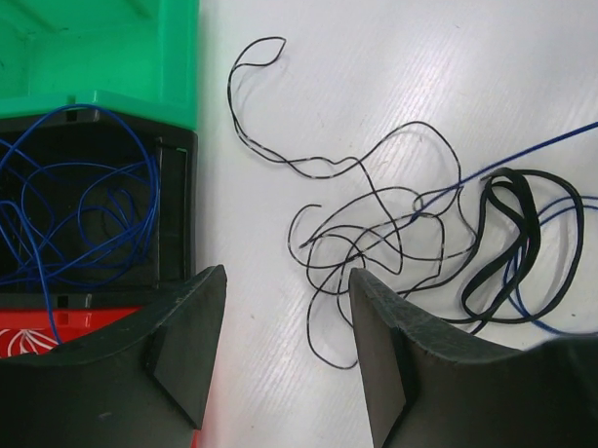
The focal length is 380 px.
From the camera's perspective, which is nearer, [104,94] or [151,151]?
[104,94]

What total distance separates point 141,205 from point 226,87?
0.377ft

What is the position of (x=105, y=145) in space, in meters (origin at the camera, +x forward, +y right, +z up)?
(0.266, -0.135, 0.055)

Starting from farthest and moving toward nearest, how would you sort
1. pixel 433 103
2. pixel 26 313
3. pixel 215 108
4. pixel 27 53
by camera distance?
pixel 27 53, pixel 215 108, pixel 433 103, pixel 26 313

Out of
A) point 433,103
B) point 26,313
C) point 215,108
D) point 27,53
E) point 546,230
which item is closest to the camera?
point 26,313

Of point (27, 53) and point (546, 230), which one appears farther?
point (27, 53)

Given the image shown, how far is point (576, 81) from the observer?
0.831ft

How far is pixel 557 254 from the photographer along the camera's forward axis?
0.242 m

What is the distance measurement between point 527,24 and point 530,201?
0.127 metres

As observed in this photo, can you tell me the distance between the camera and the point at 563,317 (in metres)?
0.236

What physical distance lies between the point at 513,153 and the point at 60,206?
0.345m

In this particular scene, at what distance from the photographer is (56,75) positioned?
13.06 inches

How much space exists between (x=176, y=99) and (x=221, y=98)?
0.167 feet

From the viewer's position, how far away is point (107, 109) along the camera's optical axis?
231mm

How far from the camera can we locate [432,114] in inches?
10.65

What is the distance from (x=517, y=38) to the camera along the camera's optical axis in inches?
10.43

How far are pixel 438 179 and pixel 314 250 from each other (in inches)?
3.92

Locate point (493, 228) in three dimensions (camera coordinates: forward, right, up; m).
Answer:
(0.252, 0.129, -0.003)

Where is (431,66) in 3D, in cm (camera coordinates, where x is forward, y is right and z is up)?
(27.5, 9.5, 11.3)

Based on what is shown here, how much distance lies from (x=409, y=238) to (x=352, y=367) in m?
0.097

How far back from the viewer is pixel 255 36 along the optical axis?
30.5cm

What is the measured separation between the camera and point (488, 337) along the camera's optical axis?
0.244m

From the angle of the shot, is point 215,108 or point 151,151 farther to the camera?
point 215,108
